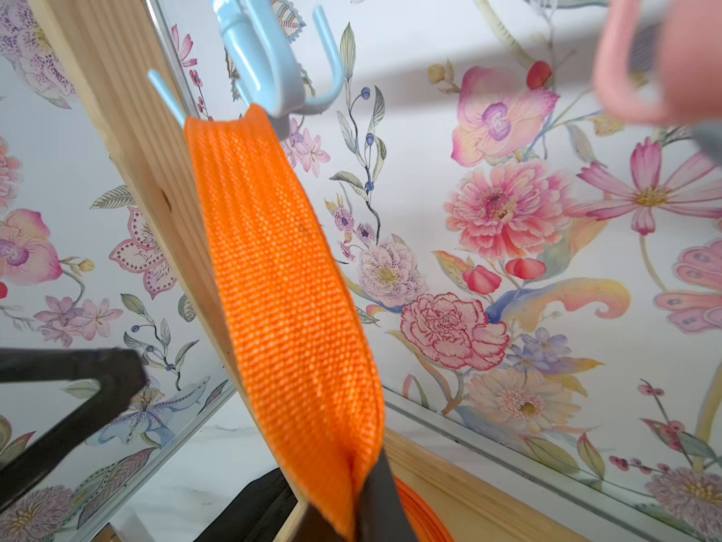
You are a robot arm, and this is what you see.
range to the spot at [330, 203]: 450 millimetres
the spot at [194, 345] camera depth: 610 millimetres
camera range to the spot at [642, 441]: 365 millimetres
